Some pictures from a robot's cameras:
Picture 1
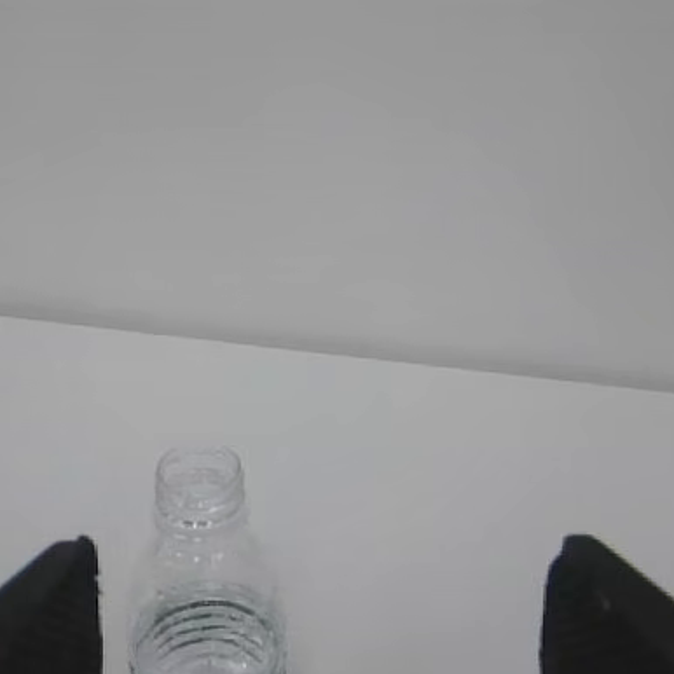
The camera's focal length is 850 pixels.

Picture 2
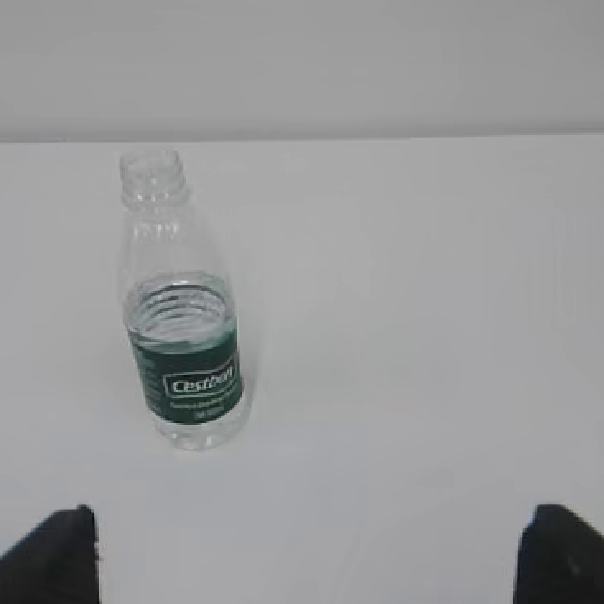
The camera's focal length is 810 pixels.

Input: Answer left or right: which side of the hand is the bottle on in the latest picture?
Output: Left
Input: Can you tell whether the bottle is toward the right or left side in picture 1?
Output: Left
